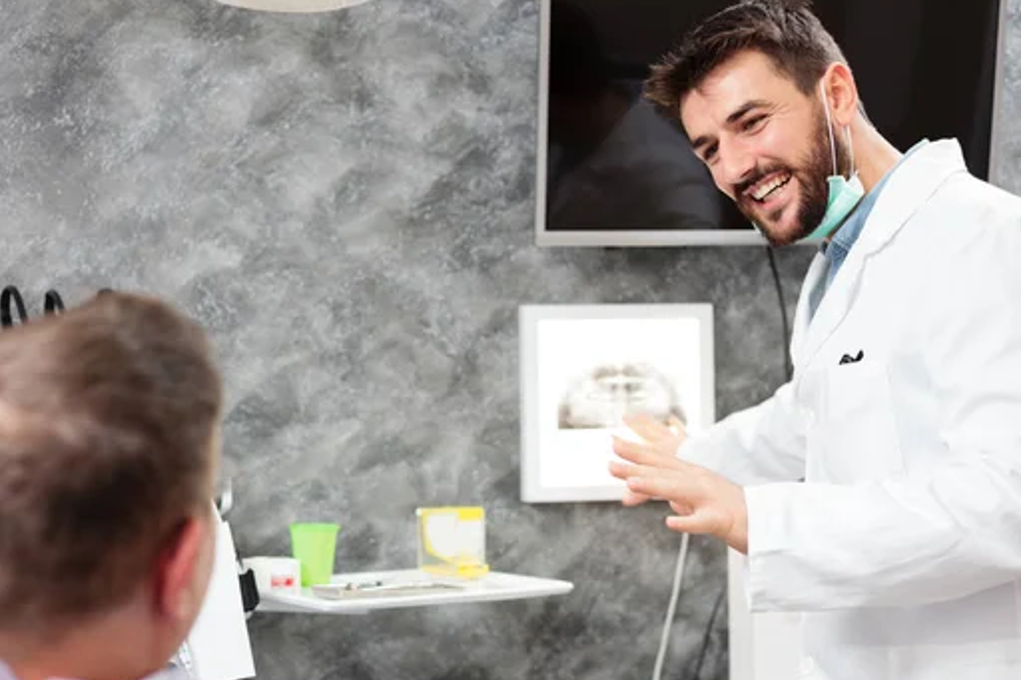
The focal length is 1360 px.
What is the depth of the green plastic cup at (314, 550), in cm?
254.5
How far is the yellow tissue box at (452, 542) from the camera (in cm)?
261.1
